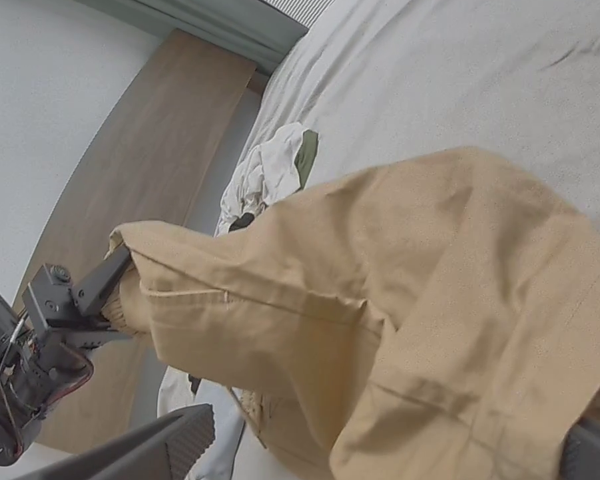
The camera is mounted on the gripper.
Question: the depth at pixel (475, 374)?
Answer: 0.106 meters

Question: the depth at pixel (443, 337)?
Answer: 0.121 meters

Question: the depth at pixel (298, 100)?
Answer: 0.797 meters

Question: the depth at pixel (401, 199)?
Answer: 0.226 meters

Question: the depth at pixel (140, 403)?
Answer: 0.875 meters

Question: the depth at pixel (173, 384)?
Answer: 0.779 meters

